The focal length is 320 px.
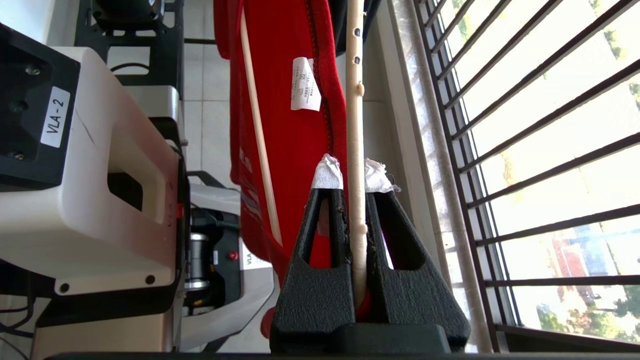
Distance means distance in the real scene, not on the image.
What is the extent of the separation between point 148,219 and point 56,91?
172 mm

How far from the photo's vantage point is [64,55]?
239 mm

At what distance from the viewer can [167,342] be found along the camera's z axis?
0.390m

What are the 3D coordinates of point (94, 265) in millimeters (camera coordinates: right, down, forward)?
(-244, 94, 344)

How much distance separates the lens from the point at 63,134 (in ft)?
0.726

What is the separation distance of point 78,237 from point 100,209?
27 millimetres

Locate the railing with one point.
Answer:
(524, 150)

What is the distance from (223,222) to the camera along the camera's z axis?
3.444ft

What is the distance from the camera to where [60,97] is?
0.226 meters

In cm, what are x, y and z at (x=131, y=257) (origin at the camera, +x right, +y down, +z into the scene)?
(-19.6, 8.2, 33.0)

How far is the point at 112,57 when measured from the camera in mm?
526

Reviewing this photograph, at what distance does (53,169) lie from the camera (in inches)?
8.25

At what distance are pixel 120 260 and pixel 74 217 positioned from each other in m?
0.133

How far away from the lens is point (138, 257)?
13.25 inches

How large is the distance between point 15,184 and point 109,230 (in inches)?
3.40

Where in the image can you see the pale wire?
(355, 165)
